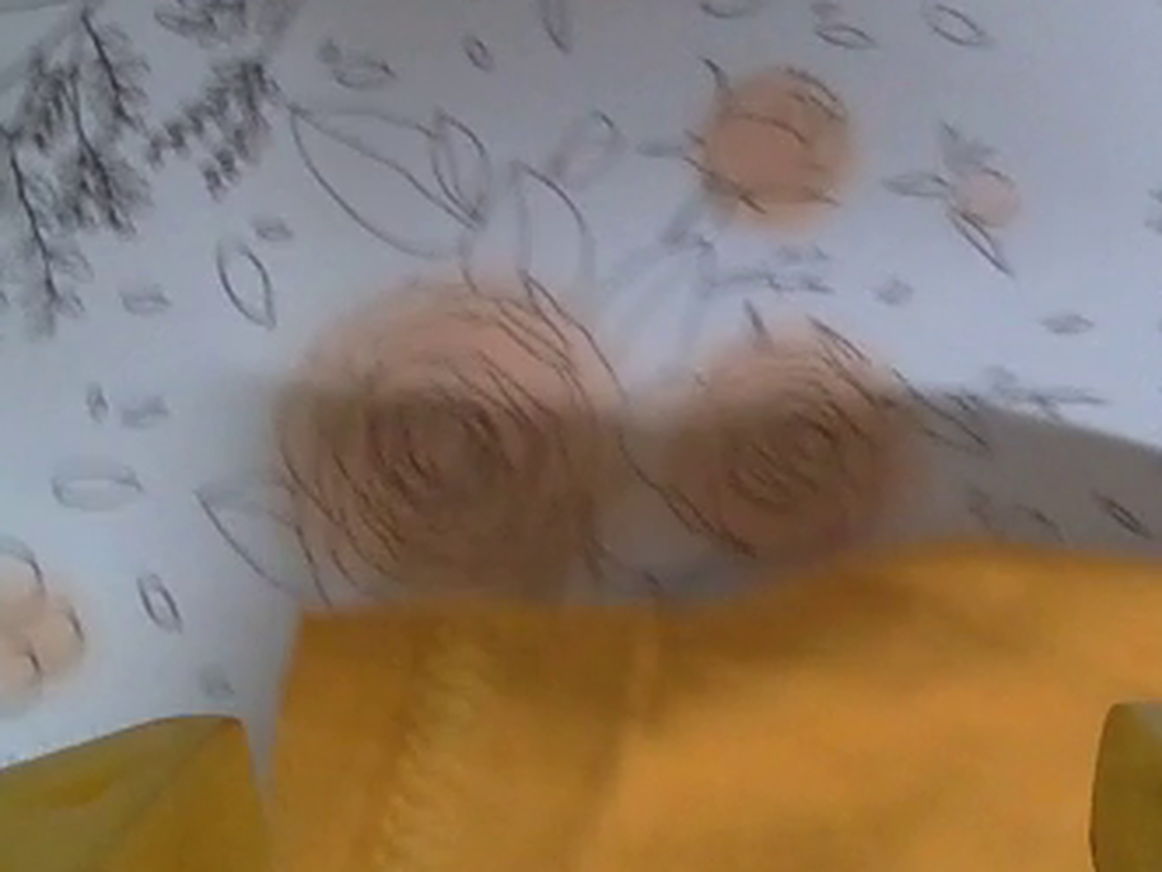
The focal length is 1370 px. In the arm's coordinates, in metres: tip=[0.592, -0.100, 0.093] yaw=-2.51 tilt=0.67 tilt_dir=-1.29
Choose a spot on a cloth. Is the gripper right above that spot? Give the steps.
Cloth: pixel (747, 849)
Spot straight below the gripper: (561, 692)
Gap right in the picture ≈ 0.021 m
Gap up in the picture ≈ -0.018 m
Picture right, in the arm's axes = (cos(yaw), sin(yaw)) = (cos(-2.51), sin(-2.51)) = (-0.807, -0.590)
Picture up, in the arm's axes = (-sin(yaw), cos(yaw)) = (0.590, -0.807)
Move = gap right * picture right + gap up * picture up = 0.021 * (-0.807, -0.590) + (-0.018) * (0.590, -0.807) = (-0.028, 0.002) m
Target = tip + move = (0.592, -0.100) + (-0.028, 0.002) = (0.564, -0.098) m
Length of the move = sqrt((-0.028)^2 + 0.002^2) = 0.028 m
Lined up (within 0.02 m)? 0.028 >= 0.02, so no
